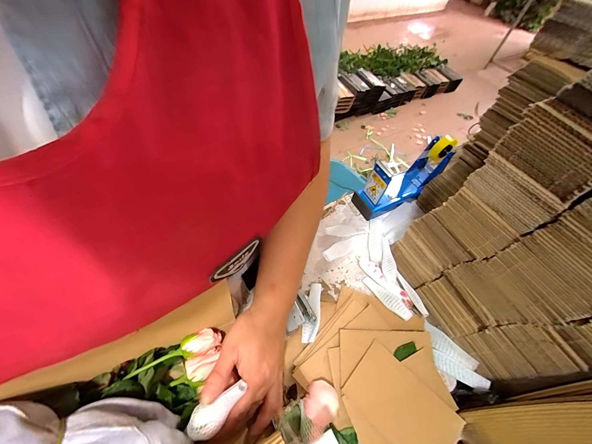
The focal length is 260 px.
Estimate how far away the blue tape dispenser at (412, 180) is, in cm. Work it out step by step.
Edges: (352, 201), (455, 151)
Real size: about 23.1 cm
Size in pixels = sqrt((455 - 352)^2 + (201 - 151)^2) = 114 px
Depth = focal length * real size / size in pixels = 260 * 23.1 / 114 = 52.7 cm
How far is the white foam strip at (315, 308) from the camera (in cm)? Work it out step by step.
Edges: (316, 283), (308, 343)
Real size: about 9.5 cm
Size in pixels = sqrt((316 - 308)^2 + (343 - 283)^2) = 61 px
Depth = focal length * real size / size in pixels = 260 * 9.5 / 61 = 40.5 cm
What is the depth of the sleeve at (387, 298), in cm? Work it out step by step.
Edges: (362, 281), (412, 316)
Real size: about 10.0 cm
Size in pixels = sqrt((412 - 362)^2 + (316 - 281)^2) = 61 px
Depth = focal length * real size / size in pixels = 260 * 10.0 / 61 = 42.6 cm
